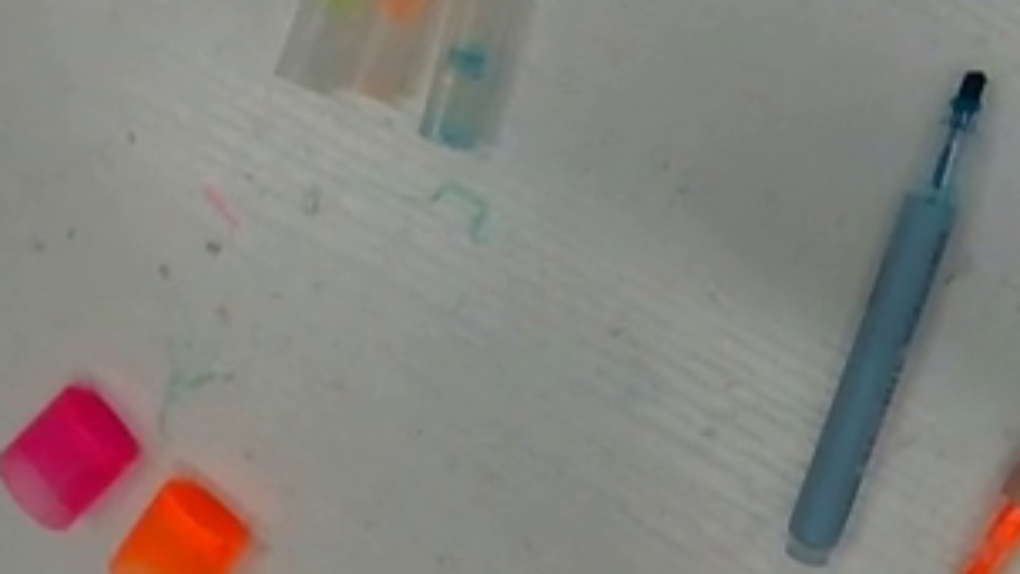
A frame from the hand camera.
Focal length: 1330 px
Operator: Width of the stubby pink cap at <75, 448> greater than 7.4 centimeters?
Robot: no
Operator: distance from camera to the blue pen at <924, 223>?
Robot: 26.0 centimeters
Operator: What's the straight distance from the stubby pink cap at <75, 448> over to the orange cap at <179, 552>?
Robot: 3.8 centimeters
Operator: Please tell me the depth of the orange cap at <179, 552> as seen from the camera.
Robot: 33.0 centimeters
